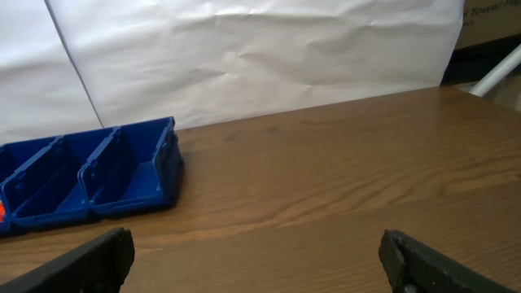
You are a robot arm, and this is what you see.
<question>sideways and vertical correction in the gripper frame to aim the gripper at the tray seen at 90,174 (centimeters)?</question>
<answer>left: 22.7, then down: 12.2</answer>
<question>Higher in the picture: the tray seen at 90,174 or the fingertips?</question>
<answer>the tray seen at 90,174</answer>
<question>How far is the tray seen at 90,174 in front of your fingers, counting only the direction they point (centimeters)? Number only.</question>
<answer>21.6</answer>
